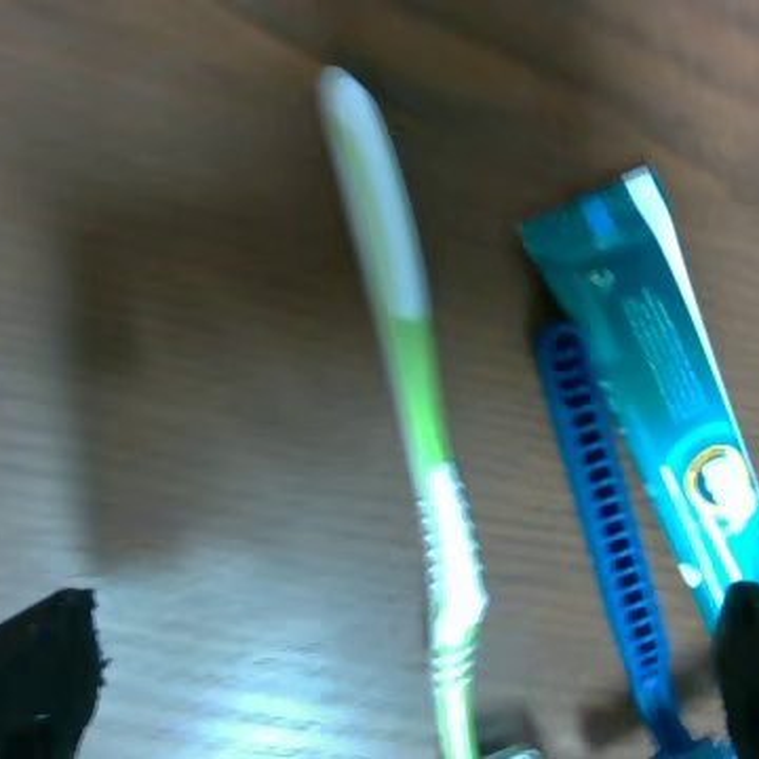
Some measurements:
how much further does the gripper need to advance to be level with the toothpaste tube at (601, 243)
0.076 m
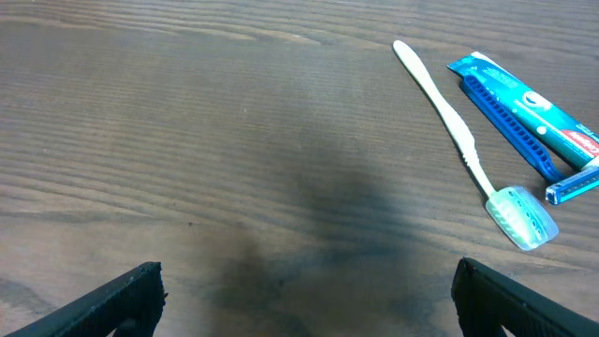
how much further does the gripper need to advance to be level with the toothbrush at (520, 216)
0.077 m
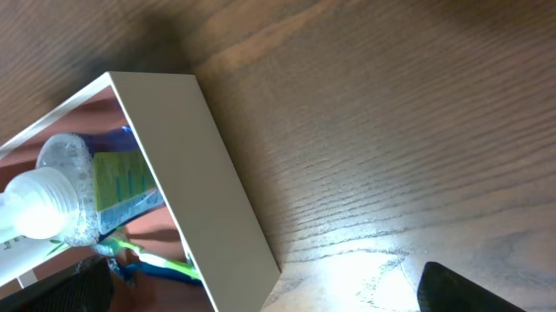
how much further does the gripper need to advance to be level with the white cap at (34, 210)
0.083 m
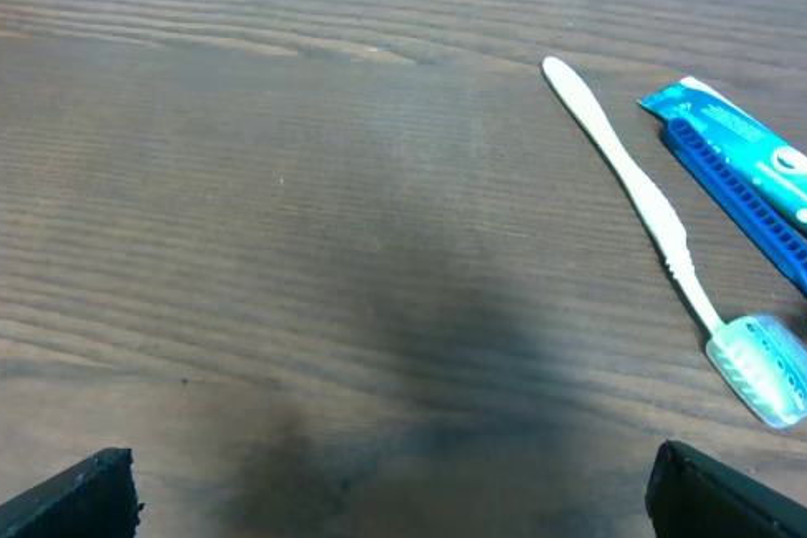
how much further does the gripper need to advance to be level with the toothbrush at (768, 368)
0.077 m
